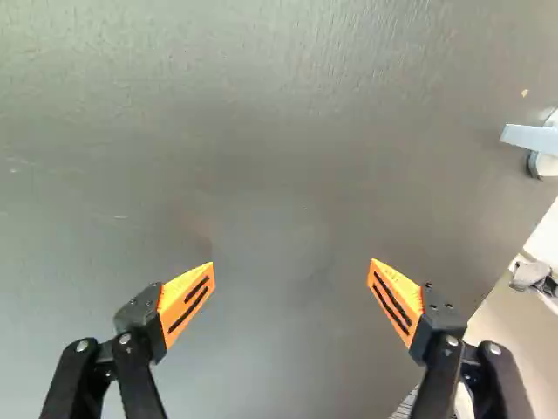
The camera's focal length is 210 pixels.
(1) For this image, determine the depth of the spot at column 356, row 388.
Solution: Its depth is about 410 millimeters.
(2) How far from the camera would you say the spot at column 512, row 301 is?
Solution: That's 767 millimeters.
(3) Tell me the distance from the camera to the spot at column 358, row 236.
Solution: It's 220 millimeters away.
(4) I'd like to know the distance between the spot at column 512, row 301 and the spot at column 358, row 236.
Solution: Around 1001 millimeters.
